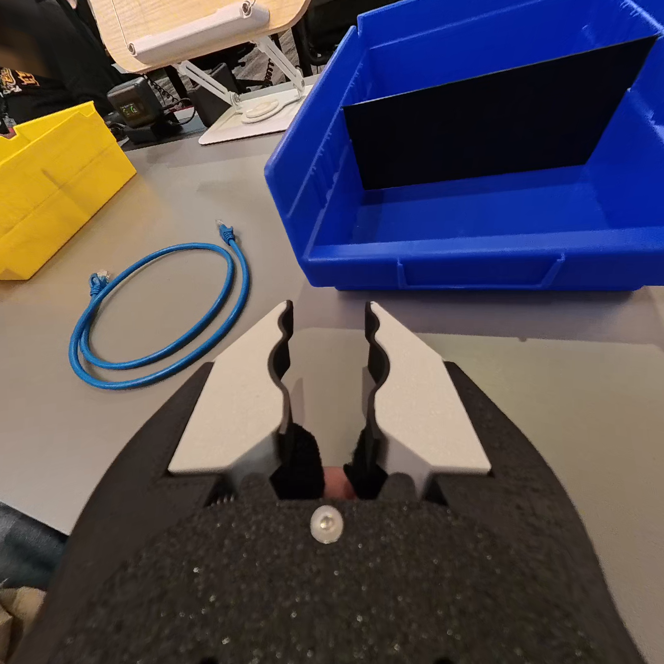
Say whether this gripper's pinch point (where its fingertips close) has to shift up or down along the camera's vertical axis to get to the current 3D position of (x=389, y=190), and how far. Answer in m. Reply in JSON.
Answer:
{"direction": "up", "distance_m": 0.125}

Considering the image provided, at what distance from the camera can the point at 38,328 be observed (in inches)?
12.17

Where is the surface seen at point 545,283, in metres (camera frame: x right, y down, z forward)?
(0.113, -0.026, 0.148)

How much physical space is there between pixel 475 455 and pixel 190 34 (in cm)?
52.6

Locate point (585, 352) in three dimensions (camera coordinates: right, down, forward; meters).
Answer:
(0.139, 0.011, 0.153)

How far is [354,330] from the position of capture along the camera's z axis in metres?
0.20

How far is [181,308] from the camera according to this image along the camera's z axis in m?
0.26

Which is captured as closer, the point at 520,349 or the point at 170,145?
the point at 520,349

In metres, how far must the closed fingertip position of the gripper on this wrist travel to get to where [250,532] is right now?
0.12

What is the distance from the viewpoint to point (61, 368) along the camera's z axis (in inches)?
10.28

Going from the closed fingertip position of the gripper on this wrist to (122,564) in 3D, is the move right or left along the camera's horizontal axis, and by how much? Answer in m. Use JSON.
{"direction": "left", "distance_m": 0.035}

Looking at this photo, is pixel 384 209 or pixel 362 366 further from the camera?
pixel 384 209

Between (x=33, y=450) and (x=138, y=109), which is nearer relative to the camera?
(x=33, y=450)

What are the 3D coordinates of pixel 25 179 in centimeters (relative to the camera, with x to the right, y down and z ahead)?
(-40.0, -19.9, 36.4)

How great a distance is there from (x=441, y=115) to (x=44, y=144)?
1.665ft

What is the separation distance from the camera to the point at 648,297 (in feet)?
0.53

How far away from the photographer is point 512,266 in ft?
0.47

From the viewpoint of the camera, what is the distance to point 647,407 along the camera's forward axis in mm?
133

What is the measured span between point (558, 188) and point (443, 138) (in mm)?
99

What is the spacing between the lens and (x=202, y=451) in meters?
0.07

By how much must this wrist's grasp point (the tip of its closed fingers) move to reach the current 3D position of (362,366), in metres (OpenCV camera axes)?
(0.021, 0.038, 0.031)

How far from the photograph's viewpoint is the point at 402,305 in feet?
0.66

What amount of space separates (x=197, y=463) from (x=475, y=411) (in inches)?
2.80

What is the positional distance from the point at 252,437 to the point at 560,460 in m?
0.14

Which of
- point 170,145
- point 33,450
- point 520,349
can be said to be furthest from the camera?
point 170,145

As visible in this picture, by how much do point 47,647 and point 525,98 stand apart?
12.55 inches

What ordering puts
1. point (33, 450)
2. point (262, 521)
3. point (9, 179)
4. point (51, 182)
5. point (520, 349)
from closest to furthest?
1. point (262, 521)
2. point (520, 349)
3. point (33, 450)
4. point (9, 179)
5. point (51, 182)
